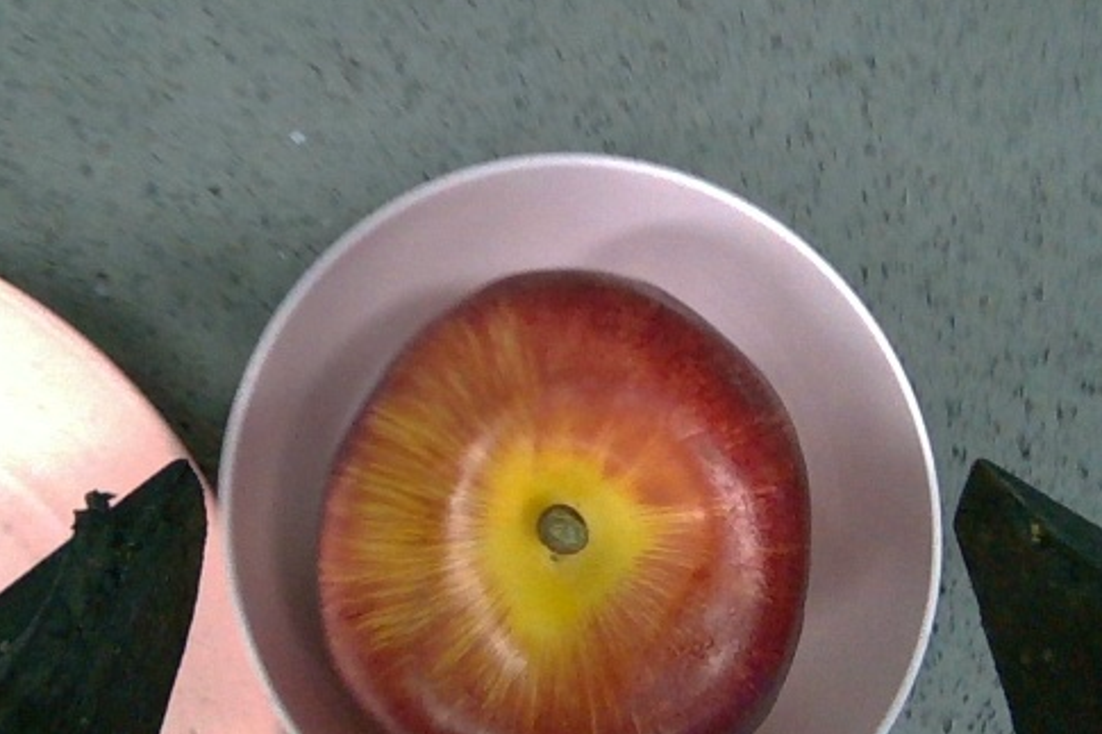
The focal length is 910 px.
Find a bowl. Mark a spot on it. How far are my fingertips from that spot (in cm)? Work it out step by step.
Where the fingertips would meet: at (576, 494), depth ≈ 10.2 cm
Bowl: at (828, 385), depth ≈ 16.1 cm
Forward = object depth - fingertip depth = 16.1 - 10.2 = 5.9 cm
Right of the fingertips ≈ 5.1 cm
Down from the fingertips ≈ -0.8 cm
Distance = √(forward² + right² + down²) = √(5.9² + 5.1² + (-0.8)²) = 7.8 cm
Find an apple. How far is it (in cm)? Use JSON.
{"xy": [562, 532], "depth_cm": 12.1}
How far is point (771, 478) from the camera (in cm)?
12.2
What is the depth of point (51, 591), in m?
0.076
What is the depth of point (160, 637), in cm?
8.8
